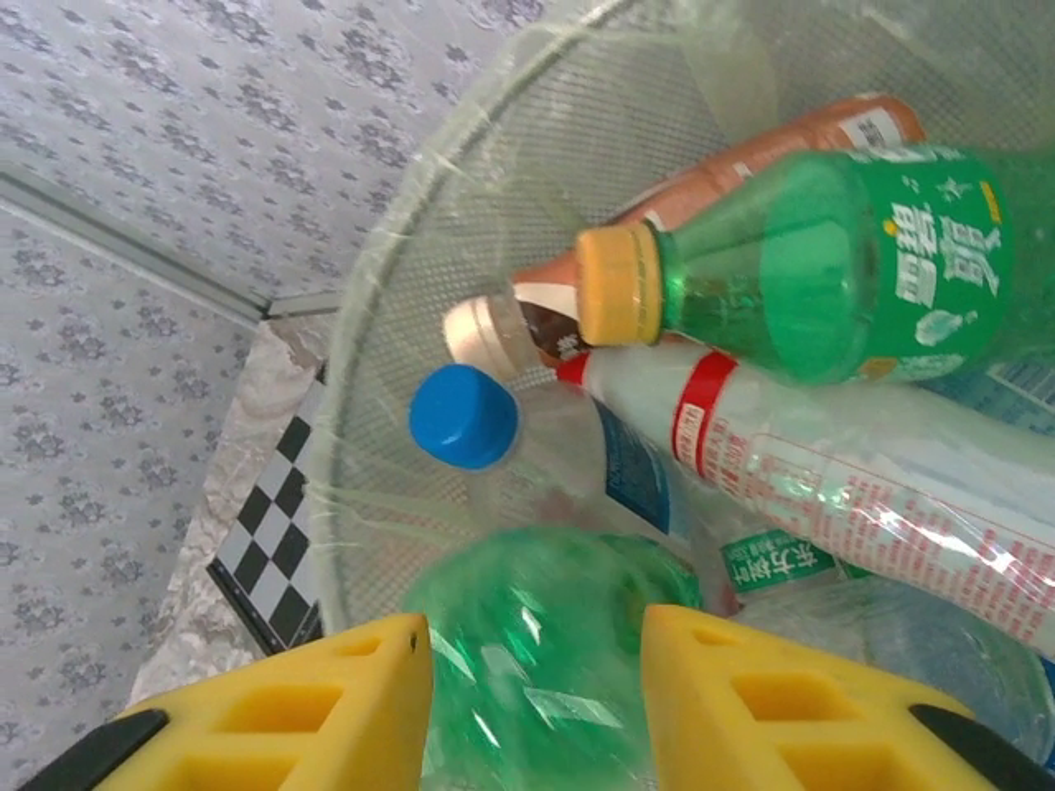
I'm curious how wide the yellow cap is. Round it.
roughly 2 cm

What's the overall length of the yellow cap? Round it.
Probably 3 cm.

what's the real distance the yellow cap near (620, 285) to the blurred green bottle near (544, 658)
Round it.
Somewhere around 9 cm.

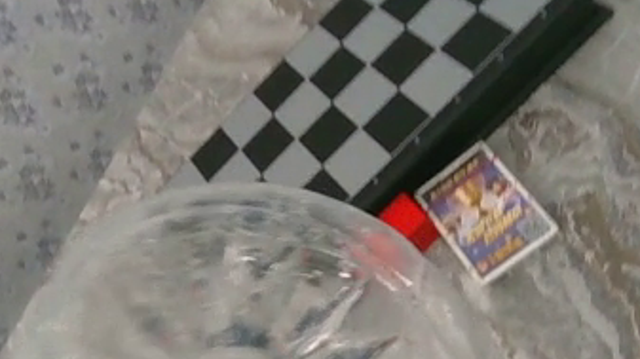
I'm curious how wide the small picture card is. Round it.
roughly 6 cm

